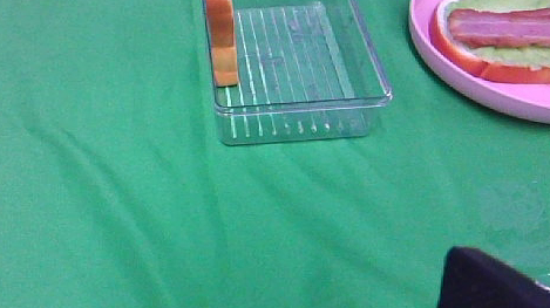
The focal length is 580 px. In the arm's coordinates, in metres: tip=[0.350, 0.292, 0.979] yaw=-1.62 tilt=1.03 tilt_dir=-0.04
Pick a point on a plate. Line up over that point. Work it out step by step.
Plate: at (541, 103)
Going straight down, the gripper lands: below the picture
Gap right in the picture ≈ 0.256 m
Gap up in the picture ≈ 0.246 m
Picture right, in the arm's axes = (cos(yaw), sin(yaw)) = (cos(-1.62), sin(-1.62)) = (-0.049, -0.999)
Picture up, in the arm's axes = (-sin(yaw), cos(yaw)) = (0.999, -0.049)
Move = gap right · picture right + gap up · picture up = 0.256 · (-0.049, -0.999) + 0.246 · (0.999, -0.049) = (0.233, -0.268) m
New position = tip + move = (0.350, 0.292) + (0.233, -0.268) = (0.583, 0.024) m
Length of the move = √(0.233² + (-0.268)²) = 0.355 m
Lined up before moving (within 0.02 m)? 0.355 ≥ 0.02, so no
